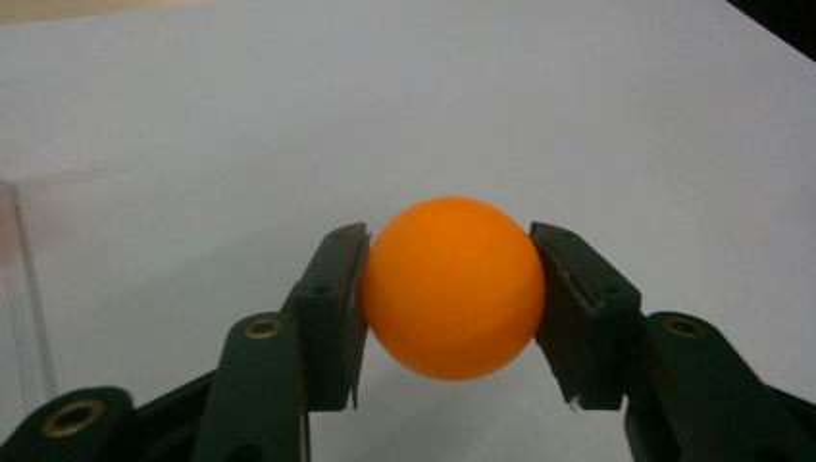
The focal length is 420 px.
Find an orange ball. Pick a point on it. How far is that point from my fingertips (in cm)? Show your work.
Where the fingertips would meet: at (443, 258), depth ~ 11.4 cm
Orange ball: at (451, 295), depth ~ 7.0 cm
Forward = object depth - fingertip depth = 7.0 - 11.4 = -4.4 cm
Right of the fingertips ~ -0.2 cm
Down from the fingertips ~ 0.3 cm
Total distance = sqrt(forward**2 + right**2 + down**2) = sqrt((-4.4)**2 + (-0.2)**2 + 0.3**2) = 4.4 cm
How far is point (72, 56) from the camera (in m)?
0.21
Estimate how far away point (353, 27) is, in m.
0.27
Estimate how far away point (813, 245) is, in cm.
24.6
